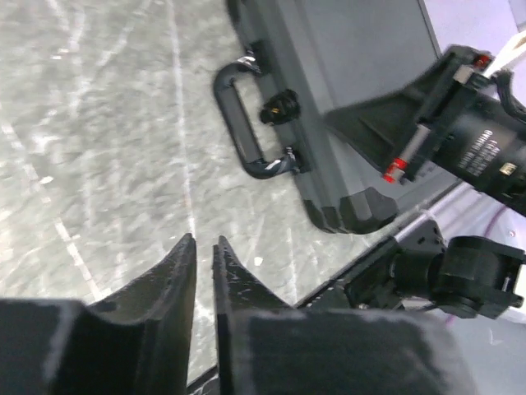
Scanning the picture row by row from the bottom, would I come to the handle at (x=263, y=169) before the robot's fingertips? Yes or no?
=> No.
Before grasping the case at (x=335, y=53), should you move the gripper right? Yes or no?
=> Yes.
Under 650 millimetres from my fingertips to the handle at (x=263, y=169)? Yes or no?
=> Yes.
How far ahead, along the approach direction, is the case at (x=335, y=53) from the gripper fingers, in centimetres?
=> Something like 26.8 centimetres.
